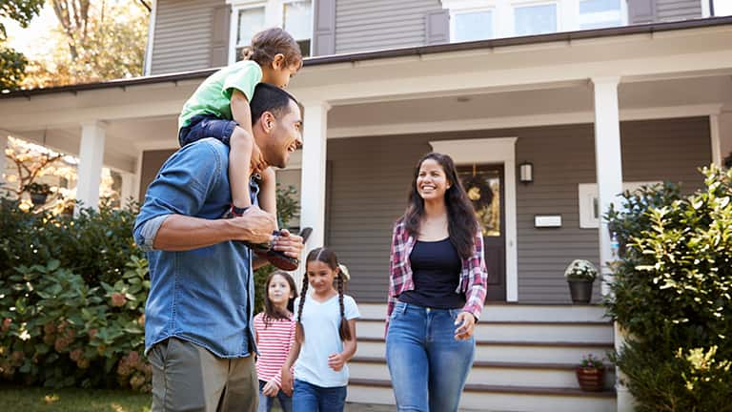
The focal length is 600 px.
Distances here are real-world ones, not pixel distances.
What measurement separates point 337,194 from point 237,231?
8326 mm

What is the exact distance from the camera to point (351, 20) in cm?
1011

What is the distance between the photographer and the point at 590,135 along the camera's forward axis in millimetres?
8711

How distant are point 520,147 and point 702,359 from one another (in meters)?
4.90

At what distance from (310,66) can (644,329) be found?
4.62 meters

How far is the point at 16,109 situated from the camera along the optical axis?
8.95 metres

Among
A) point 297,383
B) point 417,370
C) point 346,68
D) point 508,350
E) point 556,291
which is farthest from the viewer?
point 556,291

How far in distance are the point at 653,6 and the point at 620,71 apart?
2.96m

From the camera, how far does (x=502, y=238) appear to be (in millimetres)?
8977

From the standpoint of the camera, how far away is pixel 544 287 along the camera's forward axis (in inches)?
341

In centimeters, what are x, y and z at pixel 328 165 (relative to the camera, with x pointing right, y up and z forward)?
(-61, 66, 978)

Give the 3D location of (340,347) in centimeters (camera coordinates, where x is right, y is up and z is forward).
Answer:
(-15, -84, 360)

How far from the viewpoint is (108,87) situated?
8.16m

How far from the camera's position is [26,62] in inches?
340

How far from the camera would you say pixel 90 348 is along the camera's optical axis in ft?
18.3

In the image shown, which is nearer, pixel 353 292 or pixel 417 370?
pixel 417 370

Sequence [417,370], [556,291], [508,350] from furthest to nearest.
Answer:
[556,291] > [508,350] > [417,370]

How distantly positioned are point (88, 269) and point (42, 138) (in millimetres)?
4259

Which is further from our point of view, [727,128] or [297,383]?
[727,128]

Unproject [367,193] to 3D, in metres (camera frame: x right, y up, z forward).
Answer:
(0.02, 0.20, 9.58)

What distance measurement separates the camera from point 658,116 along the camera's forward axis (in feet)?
27.7

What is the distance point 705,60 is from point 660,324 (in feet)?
10.5

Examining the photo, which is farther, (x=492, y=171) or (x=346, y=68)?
(x=492, y=171)
